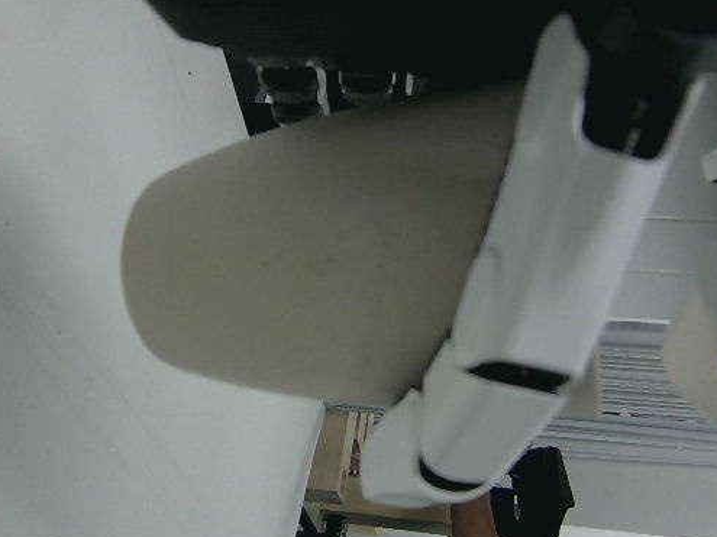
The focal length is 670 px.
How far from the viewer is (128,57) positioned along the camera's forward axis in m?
0.54

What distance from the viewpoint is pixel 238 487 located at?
86.8 centimetres

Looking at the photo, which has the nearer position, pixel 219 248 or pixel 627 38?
pixel 627 38

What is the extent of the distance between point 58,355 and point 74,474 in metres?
0.10

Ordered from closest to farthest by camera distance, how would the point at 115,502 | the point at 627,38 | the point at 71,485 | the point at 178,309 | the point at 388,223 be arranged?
the point at 627,38 → the point at 388,223 → the point at 178,309 → the point at 71,485 → the point at 115,502

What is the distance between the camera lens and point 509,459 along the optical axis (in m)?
0.11

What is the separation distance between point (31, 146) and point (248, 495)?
0.61 m

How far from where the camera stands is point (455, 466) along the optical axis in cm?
11.1

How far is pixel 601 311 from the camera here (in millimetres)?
94

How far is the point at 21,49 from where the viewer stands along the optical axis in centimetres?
42.0

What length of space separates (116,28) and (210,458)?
0.47 meters

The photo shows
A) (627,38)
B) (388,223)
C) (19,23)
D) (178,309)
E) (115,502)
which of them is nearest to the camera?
(627,38)

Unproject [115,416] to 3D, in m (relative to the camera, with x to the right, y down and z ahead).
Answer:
(-0.201, 0.122, 0.561)

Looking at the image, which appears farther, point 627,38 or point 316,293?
point 316,293

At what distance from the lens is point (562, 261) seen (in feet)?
0.29

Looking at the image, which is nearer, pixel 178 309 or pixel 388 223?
pixel 388 223

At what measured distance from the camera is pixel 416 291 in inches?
4.56

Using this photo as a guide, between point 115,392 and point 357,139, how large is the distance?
19.44 inches

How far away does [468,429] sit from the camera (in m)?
0.10

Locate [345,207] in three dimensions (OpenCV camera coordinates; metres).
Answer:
(-0.002, -0.011, 0.120)

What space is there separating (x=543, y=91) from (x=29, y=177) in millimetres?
428

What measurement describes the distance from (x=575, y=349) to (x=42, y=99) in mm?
443

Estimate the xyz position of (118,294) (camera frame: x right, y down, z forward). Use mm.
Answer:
(-197, 21, 552)
